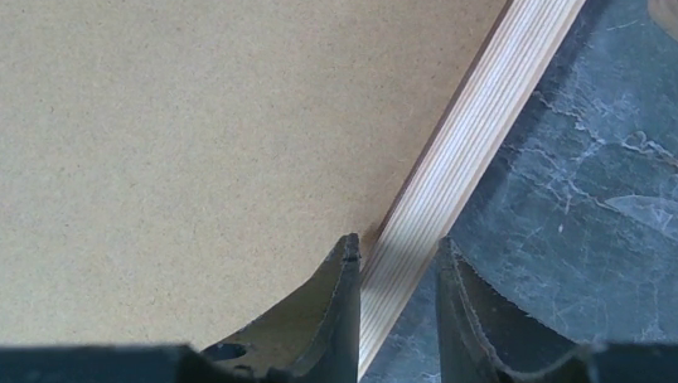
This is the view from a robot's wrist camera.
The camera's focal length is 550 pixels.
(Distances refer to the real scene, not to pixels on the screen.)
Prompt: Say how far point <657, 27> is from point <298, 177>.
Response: roughly 10.9 centimeters

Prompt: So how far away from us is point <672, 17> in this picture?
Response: roughly 12.8 centimeters

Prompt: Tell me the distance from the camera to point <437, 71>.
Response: roughly 14.8 centimeters

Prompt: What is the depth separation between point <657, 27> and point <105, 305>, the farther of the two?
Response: roughly 4.2 centimeters

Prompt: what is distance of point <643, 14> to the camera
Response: roughly 14.0 centimeters

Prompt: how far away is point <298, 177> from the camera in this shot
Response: roughly 16.1 centimeters

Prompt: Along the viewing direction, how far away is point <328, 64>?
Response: roughly 15.3 centimeters

